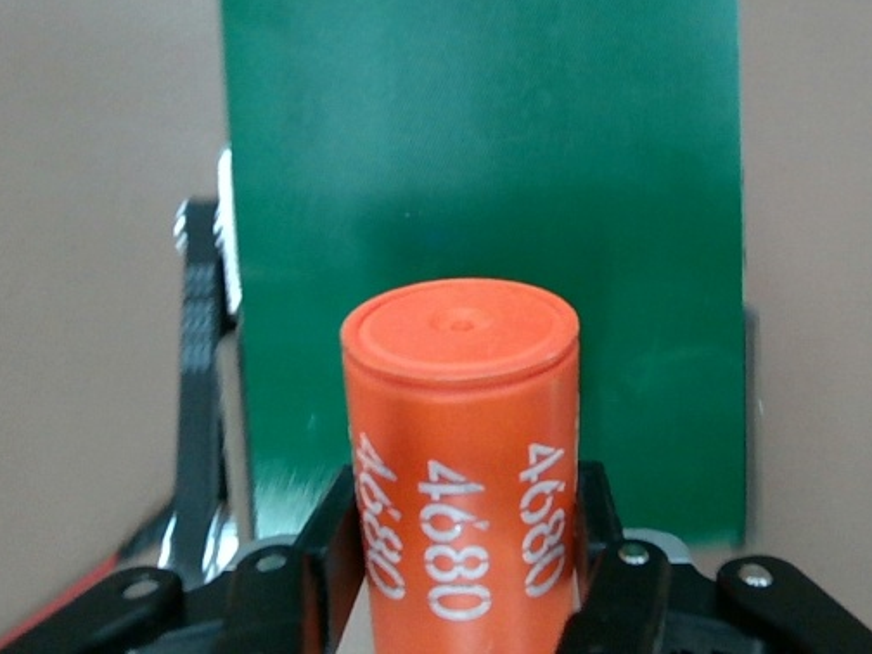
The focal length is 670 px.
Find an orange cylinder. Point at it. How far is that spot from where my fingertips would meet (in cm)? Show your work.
Where the fingertips would meet: at (472, 499), depth ~ 16.4 cm
Orange cylinder: at (461, 367), depth ~ 10.7 cm
Ahead = object depth - fingertip depth = 10.7 - 16.4 = -5.7 cm
Right of the fingertips ~ 0.2 cm
Down from the fingertips ~ -4.3 cm
Total distance = sqrt(ahead**2 + right**2 + down**2) = sqrt((-5.7)**2 + 0.2**2 + (-4.3)**2) = 7.1 cm
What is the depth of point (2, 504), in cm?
25.7
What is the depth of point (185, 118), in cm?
25.4
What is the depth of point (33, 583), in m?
0.259
